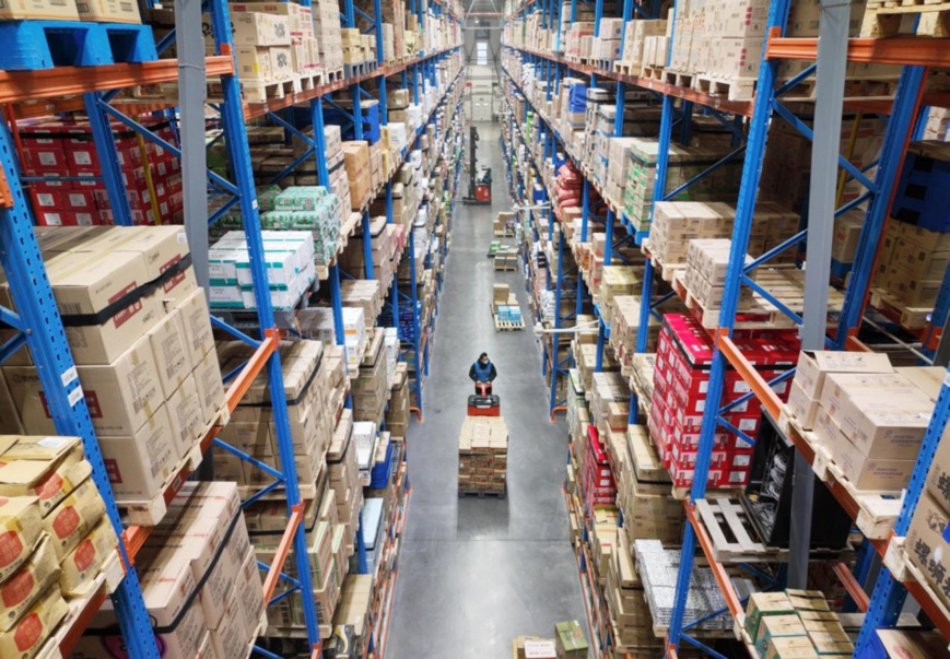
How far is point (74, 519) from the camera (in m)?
2.062
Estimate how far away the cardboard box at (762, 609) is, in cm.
360.5
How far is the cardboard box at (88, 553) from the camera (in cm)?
211.7
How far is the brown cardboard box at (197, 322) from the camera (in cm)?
311.5
